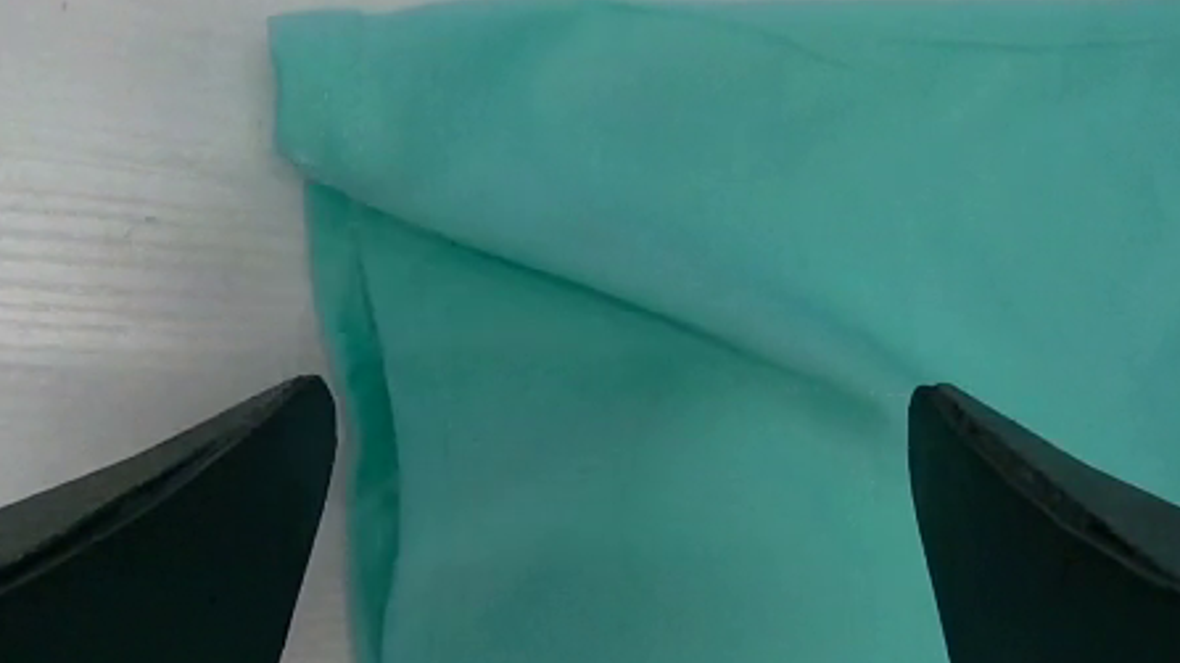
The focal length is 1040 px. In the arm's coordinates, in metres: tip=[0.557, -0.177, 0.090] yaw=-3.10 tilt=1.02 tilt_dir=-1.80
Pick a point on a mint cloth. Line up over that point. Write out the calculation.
Mint cloth: pixel (648, 254)
Going straight down, the gripper lands at: (505, 387)
Error right in the image ≈ 0.031 m
Error up in the image ≈ 0.030 m
Image right, in the arm's axes = (cos(yaw), sin(yaw)) = (cos(-3.10), sin(-3.10)) = (-0.999, -0.042)
Image up, in the arm's axes = (-sin(yaw), cos(yaw)) = (0.042, -0.999)
Move = error right × image right + error up × image up = 0.031 × (-0.999, -0.042) + 0.030 × (0.042, -0.999) = (-0.030, -0.031) m
Target = tip + move = (0.557, -0.177) + (-0.030, -0.031) = (0.527, -0.208) m
Distance to move = √((-0.030)² + (-0.031)²) = 0.043 m
Lined up before moving (within 0.02 m)? 0.043 ≥ 0.02, so no
